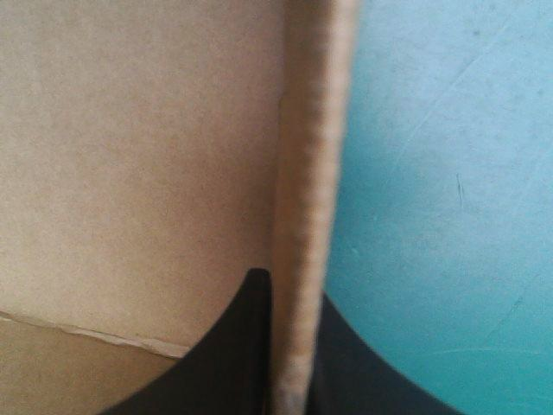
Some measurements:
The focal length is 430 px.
**Question:** How far from the camera would you say the point at (396, 67) is?
**Answer:** About 0.155 metres

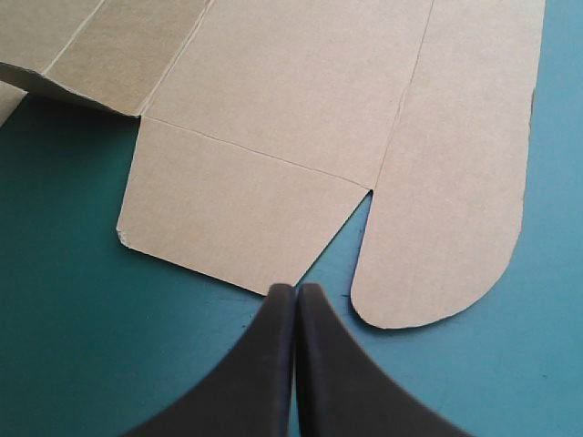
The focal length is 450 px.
**Question:** How far from the camera would you say the point at (404, 56) is?
**Answer:** About 0.330 metres

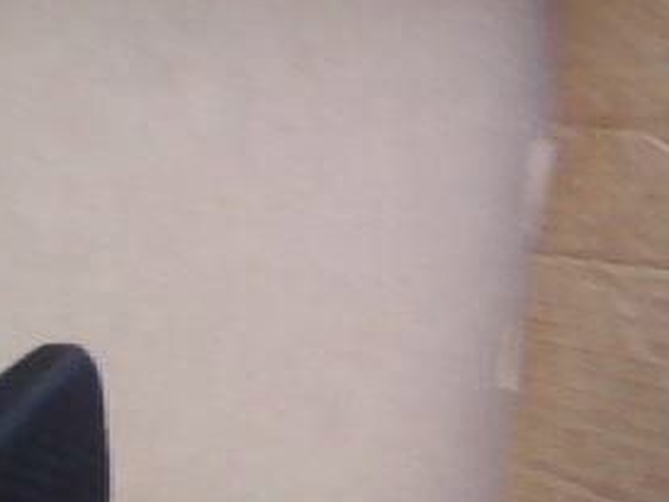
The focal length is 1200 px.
**Question:** How far from the camera would you say the point at (130, 300) is?
**Answer:** About 0.344 metres

